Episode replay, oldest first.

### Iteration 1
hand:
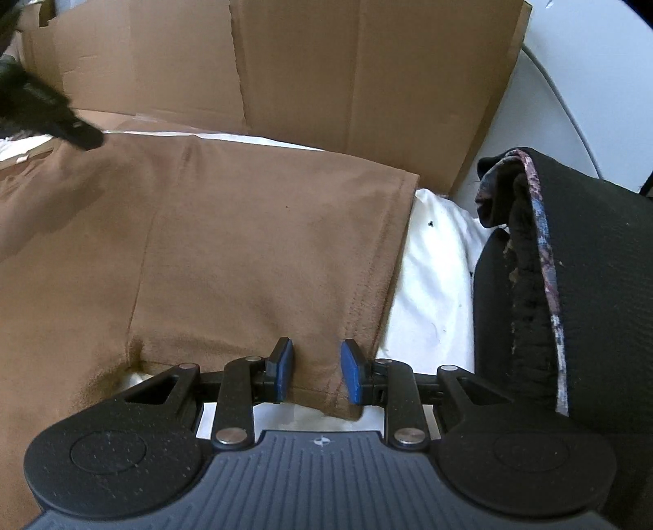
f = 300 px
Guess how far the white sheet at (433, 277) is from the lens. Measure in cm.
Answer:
18.9 cm
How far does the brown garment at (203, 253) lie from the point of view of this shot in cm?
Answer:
16.2 cm
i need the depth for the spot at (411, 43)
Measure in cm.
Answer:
15.5 cm
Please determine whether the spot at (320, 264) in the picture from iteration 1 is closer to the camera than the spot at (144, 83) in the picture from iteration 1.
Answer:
Yes
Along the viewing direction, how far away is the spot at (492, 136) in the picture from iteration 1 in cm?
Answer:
19.3 cm

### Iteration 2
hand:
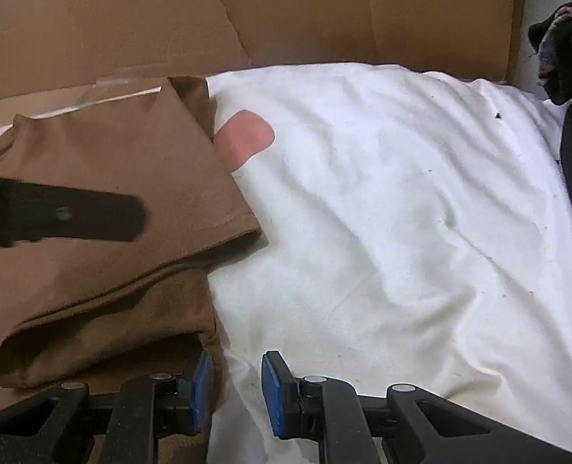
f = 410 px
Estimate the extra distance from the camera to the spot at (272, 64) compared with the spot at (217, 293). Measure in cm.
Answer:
13.8 cm
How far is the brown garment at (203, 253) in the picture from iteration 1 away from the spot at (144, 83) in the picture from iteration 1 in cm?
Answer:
31.8 cm
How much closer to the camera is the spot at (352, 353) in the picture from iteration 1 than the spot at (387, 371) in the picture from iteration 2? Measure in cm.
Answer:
4.2 cm
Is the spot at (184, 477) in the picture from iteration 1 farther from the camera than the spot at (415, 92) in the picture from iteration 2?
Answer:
No
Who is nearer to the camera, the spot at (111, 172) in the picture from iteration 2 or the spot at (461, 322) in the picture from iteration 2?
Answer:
The spot at (461, 322) in the picture from iteration 2
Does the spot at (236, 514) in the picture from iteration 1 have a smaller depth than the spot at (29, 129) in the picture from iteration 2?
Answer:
Yes
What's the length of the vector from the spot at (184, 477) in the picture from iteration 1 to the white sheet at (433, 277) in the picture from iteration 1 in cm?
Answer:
17.9 cm
